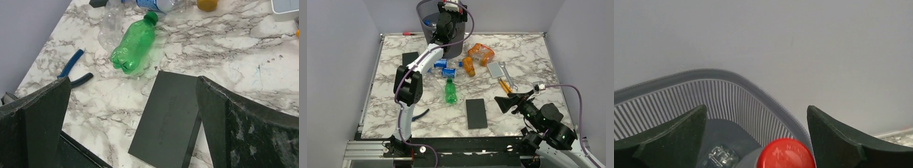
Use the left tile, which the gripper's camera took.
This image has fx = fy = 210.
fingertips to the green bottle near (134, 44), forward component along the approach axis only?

roughly 0.220 m

